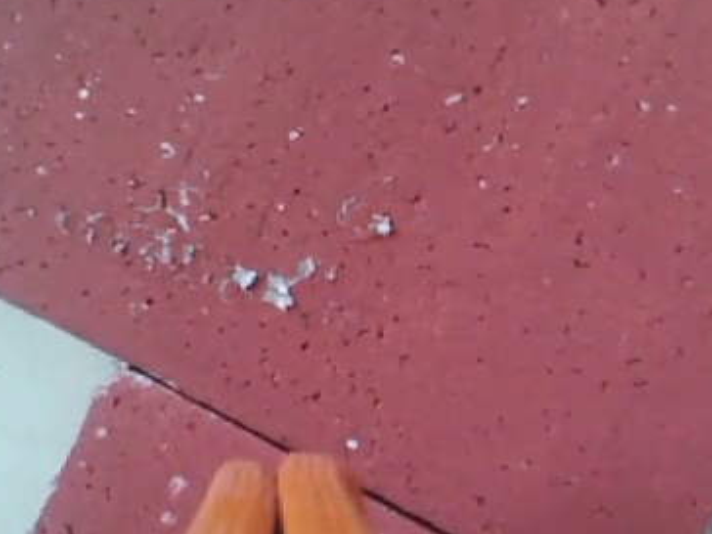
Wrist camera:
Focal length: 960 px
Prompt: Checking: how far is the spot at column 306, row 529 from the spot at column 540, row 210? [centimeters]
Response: 10.8 cm.

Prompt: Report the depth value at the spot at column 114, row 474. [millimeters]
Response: 197 mm.

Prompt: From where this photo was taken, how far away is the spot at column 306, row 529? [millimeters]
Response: 95 mm.

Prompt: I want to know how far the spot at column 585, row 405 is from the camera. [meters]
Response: 0.186 m.

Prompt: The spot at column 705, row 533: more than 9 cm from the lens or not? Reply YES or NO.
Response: YES.

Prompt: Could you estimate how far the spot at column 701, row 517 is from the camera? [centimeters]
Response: 18.2 cm.

